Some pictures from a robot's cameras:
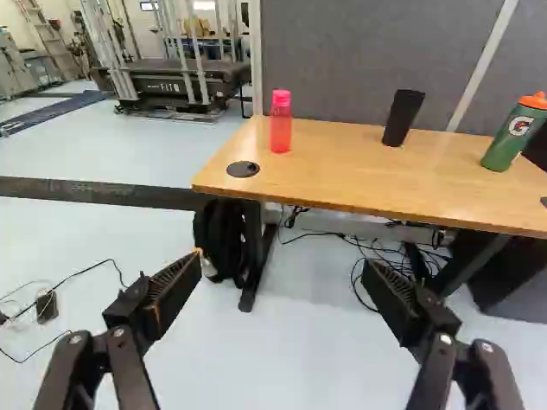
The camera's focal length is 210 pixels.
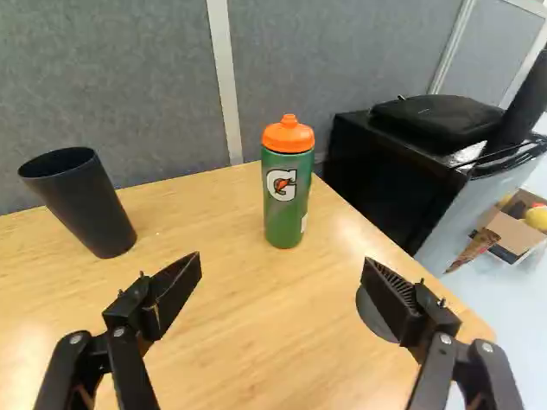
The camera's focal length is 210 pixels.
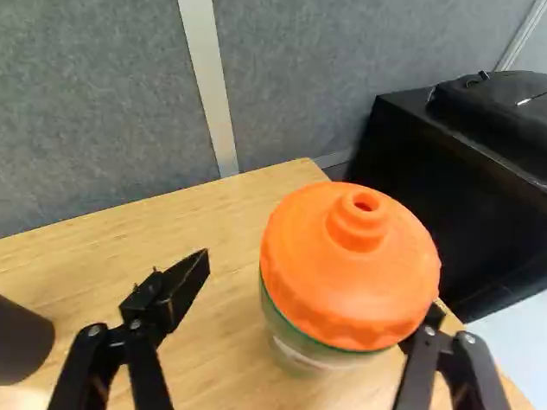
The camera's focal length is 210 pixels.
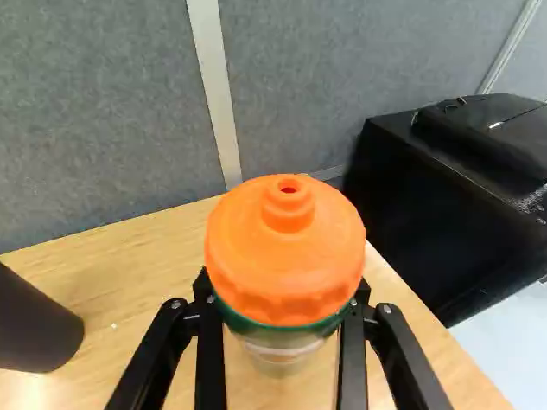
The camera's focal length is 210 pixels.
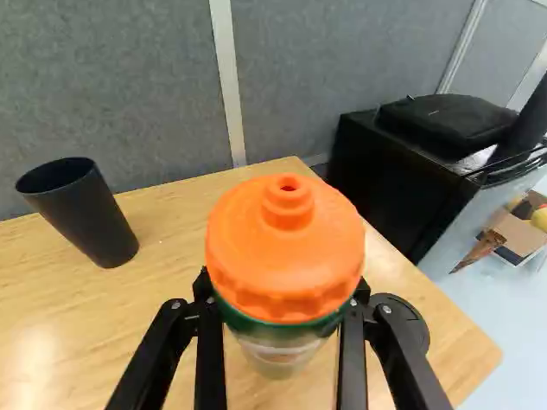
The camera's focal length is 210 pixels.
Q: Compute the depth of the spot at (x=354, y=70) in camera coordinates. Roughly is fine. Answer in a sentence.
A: The spot at (x=354, y=70) sits 615 millimetres from the camera.
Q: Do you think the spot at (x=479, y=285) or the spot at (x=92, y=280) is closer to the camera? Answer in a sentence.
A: Comparing the spot at (x=479, y=285) and the spot at (x=92, y=280), the smaller distance from the camera belongs to the spot at (x=92, y=280).
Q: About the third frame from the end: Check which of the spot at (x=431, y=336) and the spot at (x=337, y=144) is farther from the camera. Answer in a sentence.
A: Seen from the camera, of the spot at (x=431, y=336) and the spot at (x=337, y=144) the further one is the spot at (x=337, y=144).
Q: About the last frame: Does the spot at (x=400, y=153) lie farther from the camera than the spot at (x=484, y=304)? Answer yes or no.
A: No.
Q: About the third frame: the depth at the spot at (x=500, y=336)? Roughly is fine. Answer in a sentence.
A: The distance between the camera and the spot at (x=500, y=336) comes out to 785 millimetres.
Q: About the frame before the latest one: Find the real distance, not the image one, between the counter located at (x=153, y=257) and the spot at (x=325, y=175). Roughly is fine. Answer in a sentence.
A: Measured point to point, the counter located at (x=153, y=257) and the spot at (x=325, y=175) are 483 millimetres apart.
